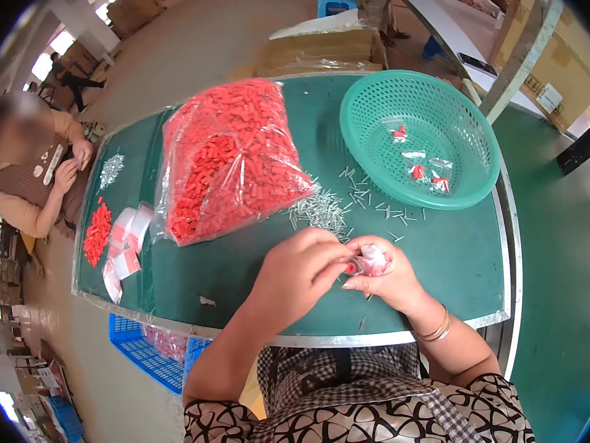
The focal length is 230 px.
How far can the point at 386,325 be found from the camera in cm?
31.0

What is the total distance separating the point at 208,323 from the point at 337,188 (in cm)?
32.5

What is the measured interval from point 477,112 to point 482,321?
37.8cm

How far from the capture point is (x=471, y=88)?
0.381 meters

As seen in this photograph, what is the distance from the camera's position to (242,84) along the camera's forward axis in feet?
1.275

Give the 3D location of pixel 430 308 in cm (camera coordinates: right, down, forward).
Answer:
(17.9, 11.3, 24.5)

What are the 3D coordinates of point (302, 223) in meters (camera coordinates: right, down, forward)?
(0.013, 0.004, 0.377)

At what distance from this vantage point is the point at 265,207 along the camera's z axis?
369mm

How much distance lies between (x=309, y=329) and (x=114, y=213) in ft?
1.843

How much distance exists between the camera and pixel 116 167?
0.507 m

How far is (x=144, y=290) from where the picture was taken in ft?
1.299

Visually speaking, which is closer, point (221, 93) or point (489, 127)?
point (489, 127)

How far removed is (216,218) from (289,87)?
0.363m

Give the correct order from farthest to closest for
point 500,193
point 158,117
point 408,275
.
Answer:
point 158,117
point 500,193
point 408,275

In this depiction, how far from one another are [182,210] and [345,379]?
419 millimetres

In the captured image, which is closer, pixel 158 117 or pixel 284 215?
pixel 284 215

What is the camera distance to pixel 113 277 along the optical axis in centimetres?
39.4

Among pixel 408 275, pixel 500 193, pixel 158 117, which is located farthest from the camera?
pixel 158 117

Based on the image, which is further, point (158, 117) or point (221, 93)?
point (158, 117)

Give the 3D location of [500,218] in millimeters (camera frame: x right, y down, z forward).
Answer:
(406, -12, 311)

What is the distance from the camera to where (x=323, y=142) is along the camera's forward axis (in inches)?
16.35

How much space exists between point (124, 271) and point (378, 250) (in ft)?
1.679

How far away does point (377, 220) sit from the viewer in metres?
0.357
